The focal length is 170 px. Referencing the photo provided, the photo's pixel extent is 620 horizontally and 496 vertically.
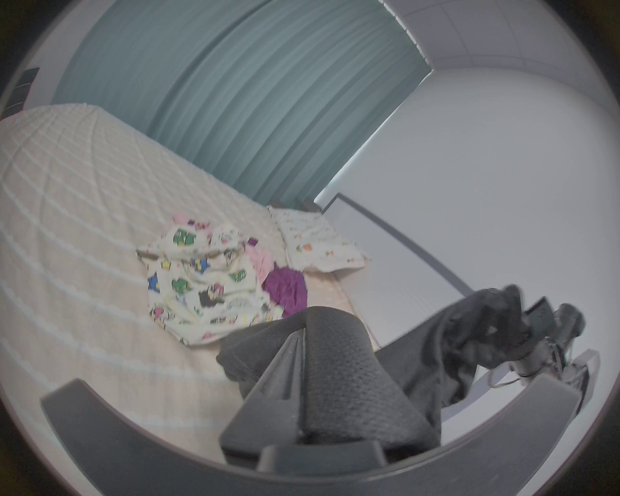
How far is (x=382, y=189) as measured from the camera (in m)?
1.043

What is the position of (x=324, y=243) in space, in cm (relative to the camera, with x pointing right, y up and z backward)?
(7.6, 2.0, -86.1)

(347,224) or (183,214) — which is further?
(347,224)

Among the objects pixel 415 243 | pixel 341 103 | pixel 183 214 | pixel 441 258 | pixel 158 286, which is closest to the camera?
pixel 158 286

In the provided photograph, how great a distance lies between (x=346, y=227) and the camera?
1.122 meters

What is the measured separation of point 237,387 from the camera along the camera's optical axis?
226 millimetres

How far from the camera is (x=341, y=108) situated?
1.257 metres

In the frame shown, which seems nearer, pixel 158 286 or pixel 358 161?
pixel 158 286

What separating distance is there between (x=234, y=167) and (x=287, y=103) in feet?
2.329

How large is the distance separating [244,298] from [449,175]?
1092mm

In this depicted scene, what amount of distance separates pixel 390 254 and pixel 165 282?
34.27 inches

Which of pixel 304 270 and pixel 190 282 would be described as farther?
pixel 304 270

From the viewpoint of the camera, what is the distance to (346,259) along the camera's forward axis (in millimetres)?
847

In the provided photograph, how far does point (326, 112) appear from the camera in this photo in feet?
4.091

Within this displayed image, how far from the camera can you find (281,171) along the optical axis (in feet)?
4.800

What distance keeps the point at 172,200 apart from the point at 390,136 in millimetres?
1632

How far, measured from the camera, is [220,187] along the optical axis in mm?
902

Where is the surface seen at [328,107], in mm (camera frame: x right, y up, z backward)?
(174, 1259, -1226)

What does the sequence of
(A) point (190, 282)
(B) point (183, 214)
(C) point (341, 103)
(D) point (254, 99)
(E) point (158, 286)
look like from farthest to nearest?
1. (C) point (341, 103)
2. (D) point (254, 99)
3. (B) point (183, 214)
4. (A) point (190, 282)
5. (E) point (158, 286)

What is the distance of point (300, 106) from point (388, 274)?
146.8 centimetres

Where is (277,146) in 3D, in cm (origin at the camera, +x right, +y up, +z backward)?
(-27.5, 88.1, -131.5)

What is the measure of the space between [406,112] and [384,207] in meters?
1.178

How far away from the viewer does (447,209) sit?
652mm
